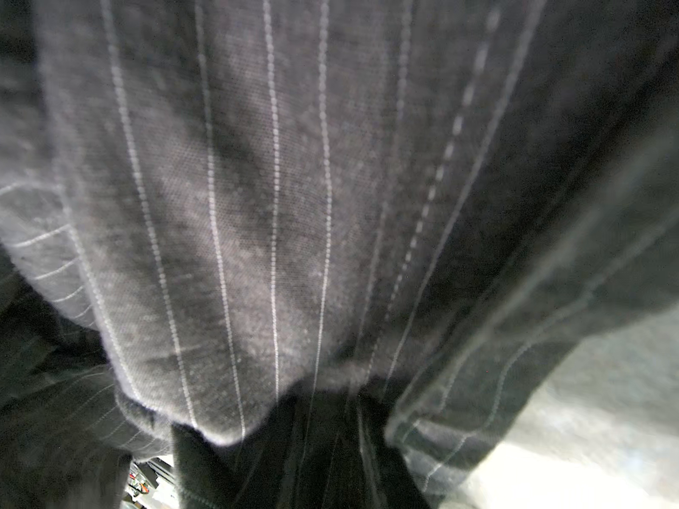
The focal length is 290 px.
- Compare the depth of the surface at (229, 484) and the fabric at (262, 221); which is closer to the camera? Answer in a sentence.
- The nearer to the camera, of the surface at (229, 484) and the fabric at (262, 221), is the fabric at (262, 221).
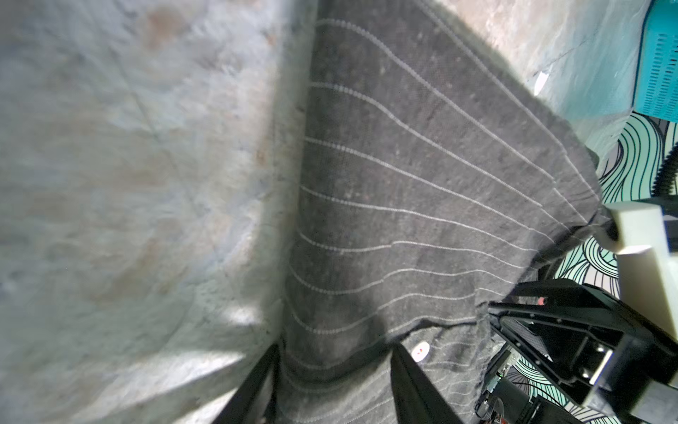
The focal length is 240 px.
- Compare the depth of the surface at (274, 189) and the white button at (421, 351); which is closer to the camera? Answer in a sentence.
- The nearer to the camera, of the surface at (274, 189) and the white button at (421, 351), is the surface at (274, 189).
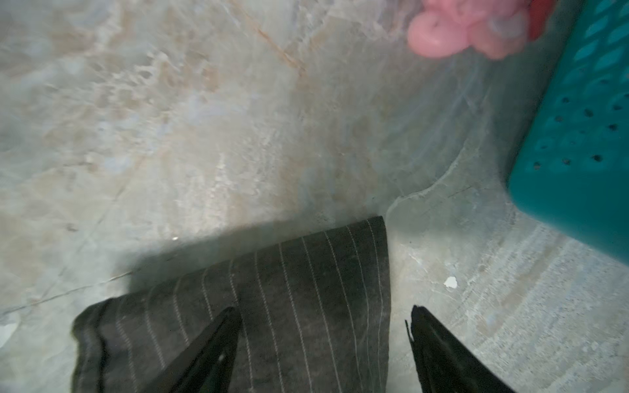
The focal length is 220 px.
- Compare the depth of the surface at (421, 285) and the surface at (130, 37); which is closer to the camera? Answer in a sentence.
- The nearer to the camera, of the surface at (421, 285) and the surface at (130, 37), is the surface at (130, 37).
